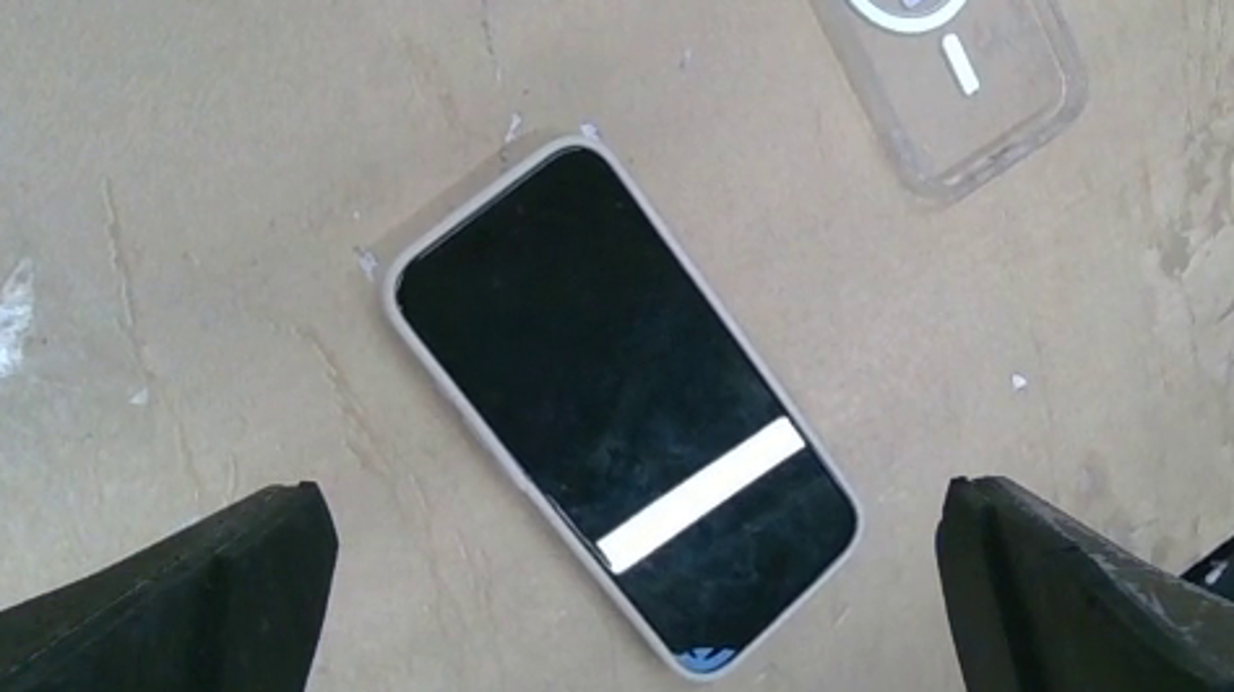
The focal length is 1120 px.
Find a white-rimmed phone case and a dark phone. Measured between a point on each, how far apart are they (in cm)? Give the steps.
White-rimmed phone case: at (571, 141), depth: about 30.1 cm
Dark phone: at (563, 318), depth: about 30.1 cm
Difference across the image: about 4.8 cm
Depth difference = 30.1 - 30.1 = 0.0 cm
Distance = sqrt(difference across the image^2 + depth difference^2) = sqrt(4.8^2 + 0.0^2) = 4.8 cm
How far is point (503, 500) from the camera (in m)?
0.307
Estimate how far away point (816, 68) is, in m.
0.341
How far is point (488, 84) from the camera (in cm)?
30.4
